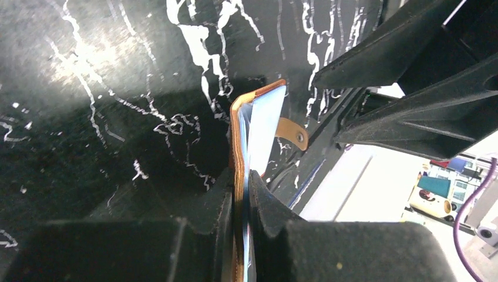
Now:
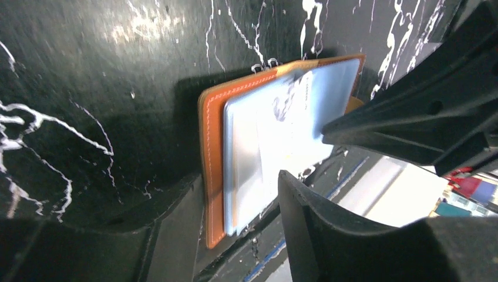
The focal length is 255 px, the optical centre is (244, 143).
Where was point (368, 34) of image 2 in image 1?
[283, 62]
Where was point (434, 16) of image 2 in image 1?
[356, 24]
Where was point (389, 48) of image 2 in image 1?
[313, 65]
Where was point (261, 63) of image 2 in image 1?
[164, 122]
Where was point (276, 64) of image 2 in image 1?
[182, 117]
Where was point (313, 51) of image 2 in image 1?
[222, 94]
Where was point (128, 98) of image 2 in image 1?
[20, 195]
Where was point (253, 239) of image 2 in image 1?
hidden
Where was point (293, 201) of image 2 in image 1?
on the gripper
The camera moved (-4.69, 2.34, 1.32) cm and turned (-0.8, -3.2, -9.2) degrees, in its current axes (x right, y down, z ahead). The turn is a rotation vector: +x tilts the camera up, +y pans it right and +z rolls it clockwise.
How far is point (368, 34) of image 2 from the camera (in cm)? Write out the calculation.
In image 1: (283, 62)
Lens distortion: small
Corrected for the turn = (283, 62) rotated by (0.8, 3.2, 9.2) degrees = (311, 66)
Parallax in x = 311 - 368 = -57 px
Pixels from centre = 311 - 244 = 67 px
Depth = (focal length * move right - pixels from centre * move ahead) / parallax = (255 * (-4.69) - 67 * 1.32) / (-57) = (-1195.95 - 88.44) / (-57) = -1284.39 / (-57) = 22.5 cm
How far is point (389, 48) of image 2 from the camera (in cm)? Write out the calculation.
In image 1: (313, 65)
Lens distortion: small
Corrected for the turn = (313, 65) rotated by (0.8, 3.2, 9.2) degrees = (341, 73)
Parallax in x = 341 - 389 = -48 px
Pixels from centre = 341 - 244 = 97 px
Depth = (focal length * move right - pixels from centre * move ahead) / parallax = (255 * (-4.69) - 97 * 1.32) / (-48) = (-1195.95 - 128.04) / (-48) = -1323.99 / (-48) = 27.6 cm
